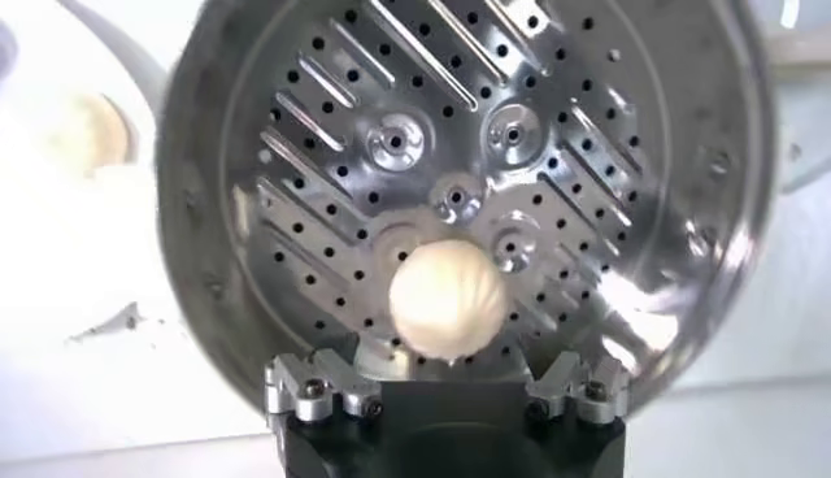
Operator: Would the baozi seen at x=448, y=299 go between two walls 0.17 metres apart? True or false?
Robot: true
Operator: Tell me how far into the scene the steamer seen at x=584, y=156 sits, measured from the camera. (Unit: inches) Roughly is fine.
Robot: 11 inches
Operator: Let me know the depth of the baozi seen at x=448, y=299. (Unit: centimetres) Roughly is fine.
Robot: 25 centimetres
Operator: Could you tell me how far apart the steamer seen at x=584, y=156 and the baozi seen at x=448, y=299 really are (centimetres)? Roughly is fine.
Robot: 13 centimetres
